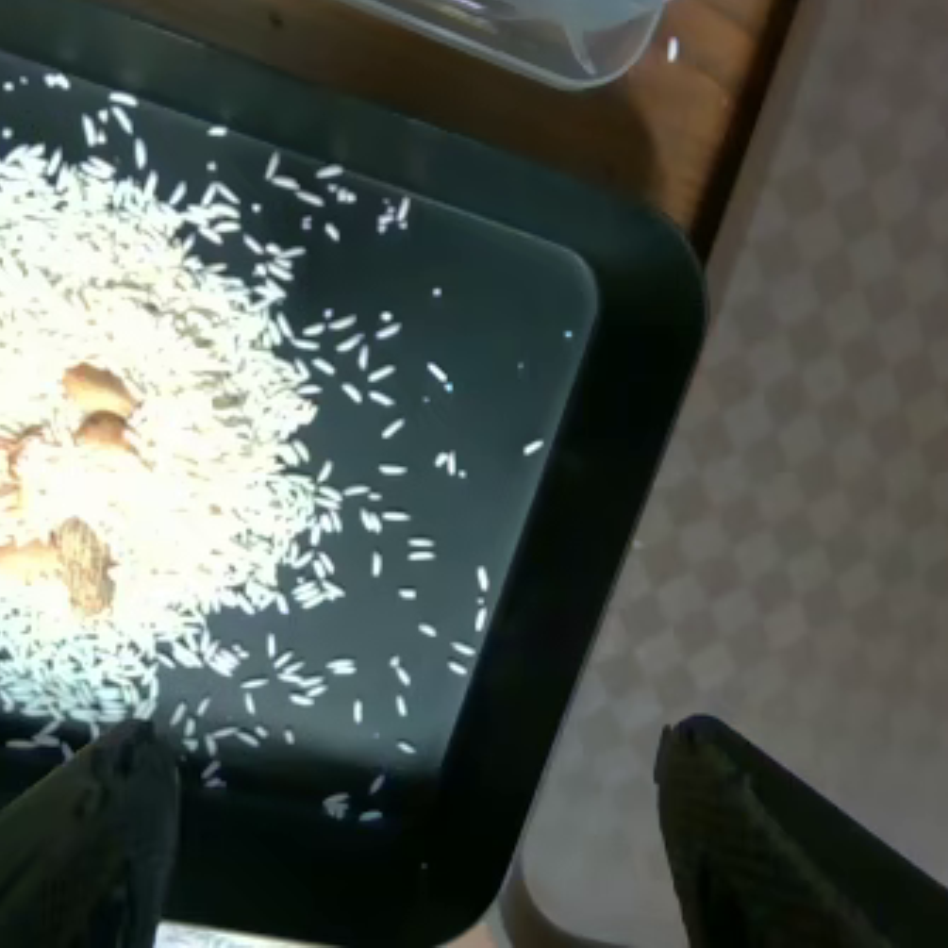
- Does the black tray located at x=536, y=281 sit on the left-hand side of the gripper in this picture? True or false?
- false
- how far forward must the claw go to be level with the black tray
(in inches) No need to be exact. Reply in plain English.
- The remaining forward travel before the fingers are even with the black tray is 6in.
